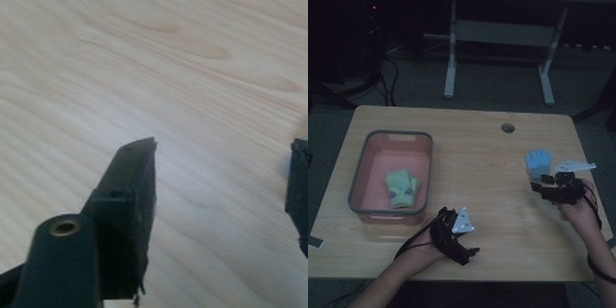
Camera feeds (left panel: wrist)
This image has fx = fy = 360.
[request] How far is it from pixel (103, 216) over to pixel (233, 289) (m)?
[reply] About 0.097 meters, straight-line.
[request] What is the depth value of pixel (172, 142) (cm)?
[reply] Looks like 19.3 centimeters.
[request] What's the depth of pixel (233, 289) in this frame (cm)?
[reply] Looks like 14.9 centimeters.
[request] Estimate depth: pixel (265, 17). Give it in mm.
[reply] It's roughly 241 millimeters from the lens.
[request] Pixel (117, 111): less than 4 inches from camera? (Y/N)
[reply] N.
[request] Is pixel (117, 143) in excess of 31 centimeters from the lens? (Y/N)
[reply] N.
